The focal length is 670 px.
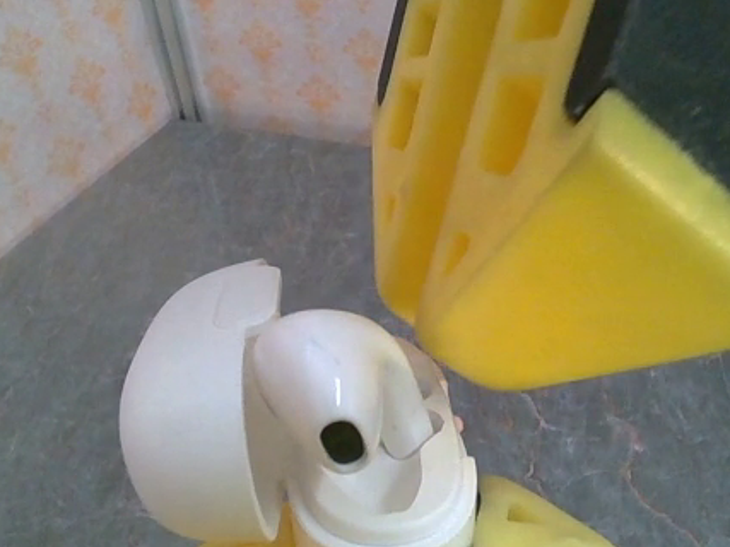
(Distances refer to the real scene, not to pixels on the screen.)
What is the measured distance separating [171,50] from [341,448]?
89.6 centimetres

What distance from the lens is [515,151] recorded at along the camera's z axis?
0.230 feet

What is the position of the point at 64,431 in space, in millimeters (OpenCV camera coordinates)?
(-231, 121, 514)

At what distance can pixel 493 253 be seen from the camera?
6.5 centimetres

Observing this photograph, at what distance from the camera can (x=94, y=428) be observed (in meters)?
0.514

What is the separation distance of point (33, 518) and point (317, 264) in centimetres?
31.7

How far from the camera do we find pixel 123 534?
44.3cm

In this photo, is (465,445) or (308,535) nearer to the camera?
(308,535)

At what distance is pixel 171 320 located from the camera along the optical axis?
74 mm

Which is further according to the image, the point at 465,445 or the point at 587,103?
the point at 465,445

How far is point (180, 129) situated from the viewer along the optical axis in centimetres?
88.3

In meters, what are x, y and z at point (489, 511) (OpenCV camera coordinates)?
(0.015, 0.028, 0.078)

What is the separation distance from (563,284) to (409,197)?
32mm

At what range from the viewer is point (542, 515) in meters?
0.079

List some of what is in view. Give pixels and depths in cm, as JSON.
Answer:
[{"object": "whitish earbud", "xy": [325, 388], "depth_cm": 6.1}, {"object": "white charging case", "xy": [190, 404], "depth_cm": 6.3}]

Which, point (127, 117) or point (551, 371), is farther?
point (127, 117)

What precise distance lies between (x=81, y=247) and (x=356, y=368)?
70.0cm

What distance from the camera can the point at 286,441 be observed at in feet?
0.227
